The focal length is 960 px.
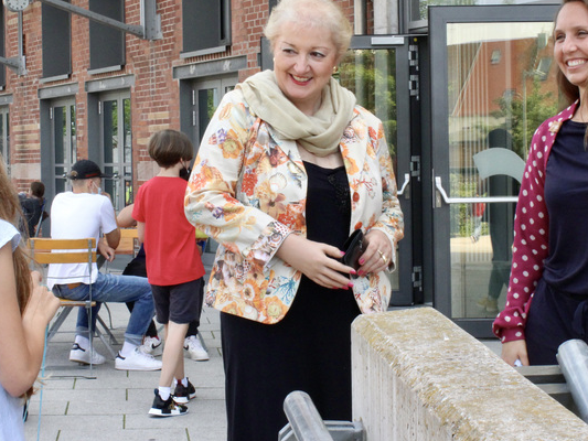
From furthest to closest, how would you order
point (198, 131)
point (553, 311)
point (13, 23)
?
1. point (13, 23)
2. point (198, 131)
3. point (553, 311)

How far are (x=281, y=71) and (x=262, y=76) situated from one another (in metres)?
0.07

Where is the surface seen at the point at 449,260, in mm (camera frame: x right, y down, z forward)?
(1231, 318, 7588)

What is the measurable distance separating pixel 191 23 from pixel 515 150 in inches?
204

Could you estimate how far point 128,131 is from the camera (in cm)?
1350

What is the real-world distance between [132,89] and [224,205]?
10.5m

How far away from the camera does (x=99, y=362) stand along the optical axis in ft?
22.6

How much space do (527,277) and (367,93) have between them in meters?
5.77

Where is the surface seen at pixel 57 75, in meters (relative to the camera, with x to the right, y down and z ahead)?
(-3.74, -2.30, 15.06)

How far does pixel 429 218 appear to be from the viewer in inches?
315

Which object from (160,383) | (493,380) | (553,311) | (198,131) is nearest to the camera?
(493,380)

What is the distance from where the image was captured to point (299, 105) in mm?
2862

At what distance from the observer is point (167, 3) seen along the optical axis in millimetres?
11880

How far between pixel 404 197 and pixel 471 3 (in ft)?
5.82

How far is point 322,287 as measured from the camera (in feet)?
9.09

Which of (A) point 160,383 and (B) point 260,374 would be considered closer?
(B) point 260,374

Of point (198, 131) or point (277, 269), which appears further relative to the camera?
point (198, 131)

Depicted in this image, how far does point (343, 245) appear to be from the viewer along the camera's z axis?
2809 millimetres

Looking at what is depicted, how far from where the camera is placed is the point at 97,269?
6770 mm

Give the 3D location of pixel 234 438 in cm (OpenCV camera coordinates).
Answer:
(-17, 64, 282)

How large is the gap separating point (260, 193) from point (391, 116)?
576cm

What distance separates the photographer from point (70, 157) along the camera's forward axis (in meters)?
15.4

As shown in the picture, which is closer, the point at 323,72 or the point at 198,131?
the point at 323,72
